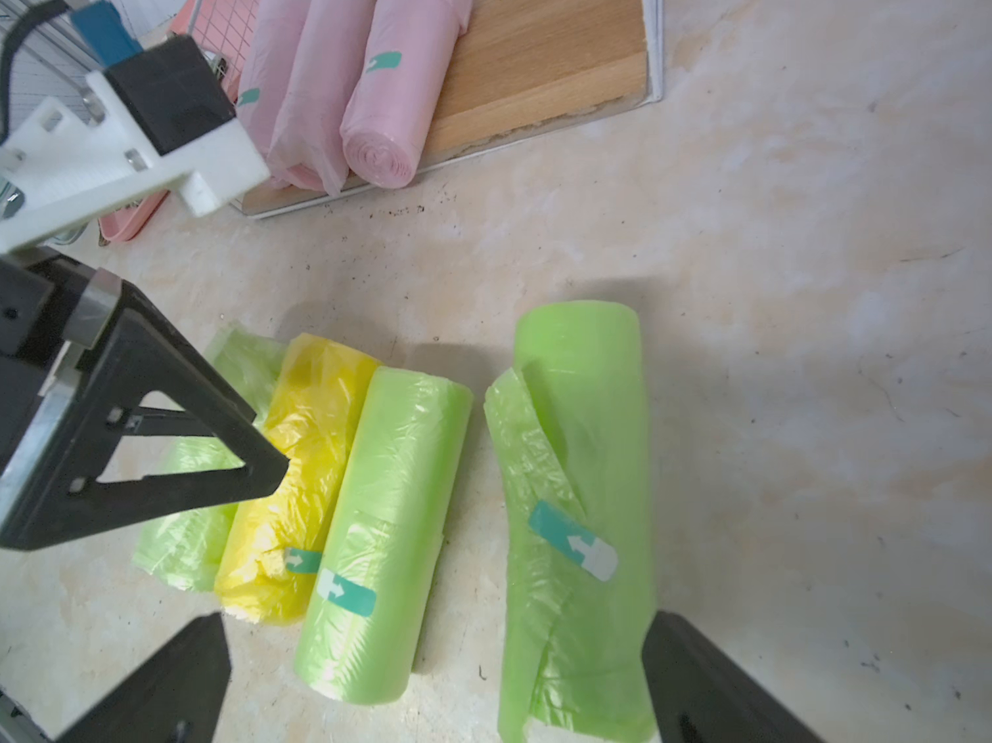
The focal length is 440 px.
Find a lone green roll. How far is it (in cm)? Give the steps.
Position in the image: (574, 473)
Opposite edges: (509, 526), (651, 520)
Apparent size = √((651 - 509)² + (526 - 520)²) = 142 px
True size ≈ 4.6 cm
Depth = focal length × true size / apparent size = 440 × 4.6 / 142 = 14.3 cm
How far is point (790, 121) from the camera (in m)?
0.184
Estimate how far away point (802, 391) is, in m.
0.159
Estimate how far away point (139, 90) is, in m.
0.135
